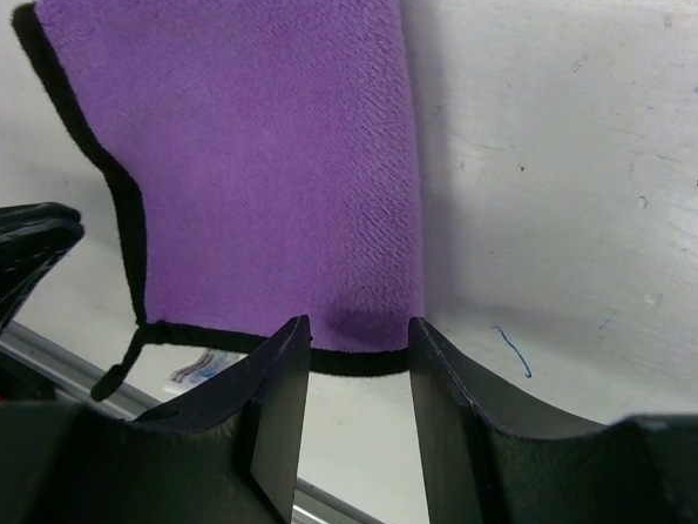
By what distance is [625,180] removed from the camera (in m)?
0.128

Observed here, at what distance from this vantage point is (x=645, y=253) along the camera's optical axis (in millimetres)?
133

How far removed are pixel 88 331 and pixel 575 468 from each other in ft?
1.059

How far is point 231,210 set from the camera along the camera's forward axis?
176 millimetres

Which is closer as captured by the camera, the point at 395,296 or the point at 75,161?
the point at 395,296

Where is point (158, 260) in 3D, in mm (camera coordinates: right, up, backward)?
(-81, 1, -200)

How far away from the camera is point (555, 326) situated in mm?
155

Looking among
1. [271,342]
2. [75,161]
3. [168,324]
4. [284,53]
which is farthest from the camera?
[75,161]

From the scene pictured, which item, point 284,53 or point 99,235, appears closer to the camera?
point 284,53

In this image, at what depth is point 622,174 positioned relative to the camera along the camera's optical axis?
12.8 cm

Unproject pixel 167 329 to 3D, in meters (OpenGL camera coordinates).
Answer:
(-0.079, -0.029, -0.202)

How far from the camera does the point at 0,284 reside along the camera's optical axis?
0.170 metres

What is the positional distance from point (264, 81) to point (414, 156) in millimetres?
53

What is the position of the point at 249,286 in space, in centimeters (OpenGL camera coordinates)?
(-3.9, -0.9, -18.2)

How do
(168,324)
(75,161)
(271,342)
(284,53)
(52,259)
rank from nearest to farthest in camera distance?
1. (271,342)
2. (284,53)
3. (52,259)
4. (168,324)
5. (75,161)

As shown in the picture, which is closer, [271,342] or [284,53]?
[271,342]

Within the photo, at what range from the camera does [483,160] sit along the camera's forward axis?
14.5 cm

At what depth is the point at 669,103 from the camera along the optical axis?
0.117 meters

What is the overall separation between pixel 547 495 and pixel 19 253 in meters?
0.185

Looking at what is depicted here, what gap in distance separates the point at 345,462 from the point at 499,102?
187 mm

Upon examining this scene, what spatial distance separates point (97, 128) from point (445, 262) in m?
0.146

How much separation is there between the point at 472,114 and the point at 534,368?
92 millimetres

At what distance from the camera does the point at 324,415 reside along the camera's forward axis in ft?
0.749
